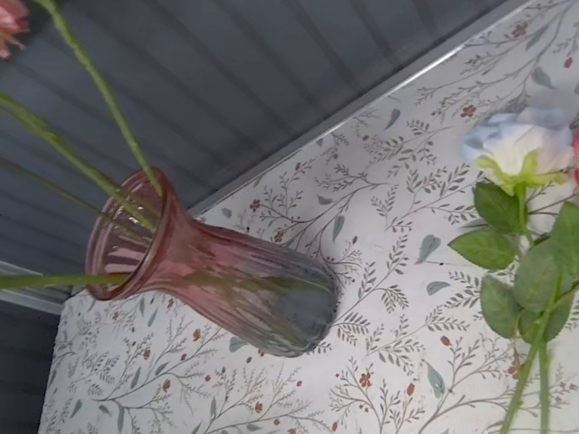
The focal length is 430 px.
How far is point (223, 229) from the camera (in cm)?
36.7
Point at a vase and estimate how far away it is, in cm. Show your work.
Location: (258, 287)
Edge pixels: (100, 218), (318, 343)
Apparent span = √((318 - 100)² + (343 - 218)²) = 251 px
Real span ≈ 21.8 cm
Distance = focal length · real span / apparent span = 430 · 21.8 / 251 = 37.3 cm
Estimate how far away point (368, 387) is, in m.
0.401
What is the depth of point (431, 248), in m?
0.412
